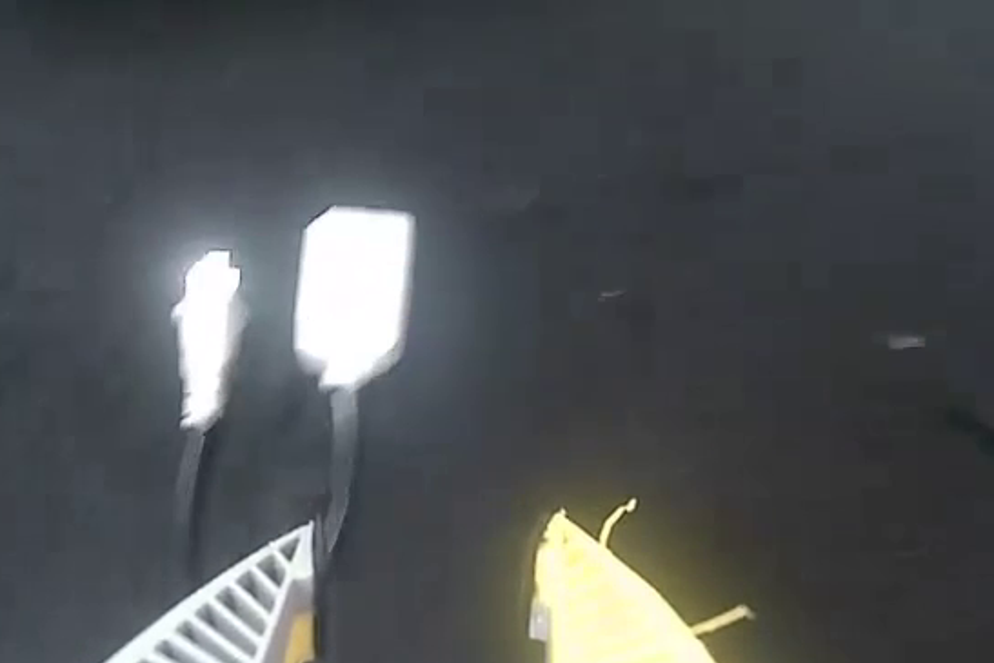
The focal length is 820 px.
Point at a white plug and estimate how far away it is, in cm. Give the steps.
Location: (208, 331)
Edge pixels: (177, 341), (238, 341)
Apparent span = 238 - 177 = 61 px
True span ~ 2.1 cm
Distance from the camera = focal length * true span / apparent span = 820 * 2.1 / 61 = 28.2 cm
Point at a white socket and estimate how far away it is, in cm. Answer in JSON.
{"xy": [355, 296], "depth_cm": 28.8}
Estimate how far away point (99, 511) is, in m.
0.260
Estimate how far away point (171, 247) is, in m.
0.305
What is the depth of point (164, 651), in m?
0.098
